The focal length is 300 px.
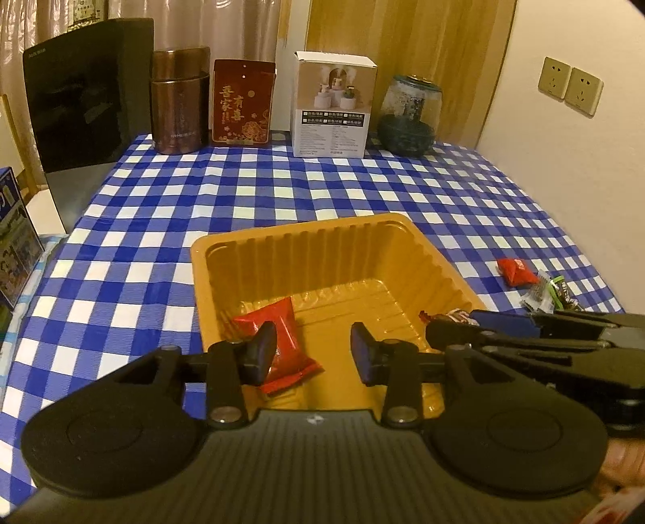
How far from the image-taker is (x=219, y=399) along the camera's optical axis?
6.6 centimetres

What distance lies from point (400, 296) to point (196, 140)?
0.439 metres

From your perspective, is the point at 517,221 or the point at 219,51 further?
the point at 219,51

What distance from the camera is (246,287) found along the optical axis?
0.878 feet

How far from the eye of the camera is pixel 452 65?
55.7 centimetres

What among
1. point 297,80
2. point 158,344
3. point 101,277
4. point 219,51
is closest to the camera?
point 158,344

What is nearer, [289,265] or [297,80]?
[289,265]

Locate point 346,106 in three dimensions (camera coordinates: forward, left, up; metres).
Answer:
(0.472, -0.056, 0.256)

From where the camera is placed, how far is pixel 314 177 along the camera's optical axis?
475 mm

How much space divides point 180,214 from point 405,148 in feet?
1.473

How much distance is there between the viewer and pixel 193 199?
389 mm

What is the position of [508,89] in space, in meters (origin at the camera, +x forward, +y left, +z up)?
(0.563, -0.500, 0.423)

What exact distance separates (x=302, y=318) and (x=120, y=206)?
30.1 centimetres

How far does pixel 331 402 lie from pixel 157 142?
1.681 ft

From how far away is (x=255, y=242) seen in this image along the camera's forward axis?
25.2 cm

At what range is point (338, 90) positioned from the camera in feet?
1.477

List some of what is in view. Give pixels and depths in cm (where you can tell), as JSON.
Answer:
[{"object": "checked tablecloth", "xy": [363, 190], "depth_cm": 46.2}, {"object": "yellow tray", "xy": [226, 246], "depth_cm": 24.3}, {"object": "red snack packet", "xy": [282, 339]}]

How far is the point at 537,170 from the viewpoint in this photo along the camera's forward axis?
1.738 feet
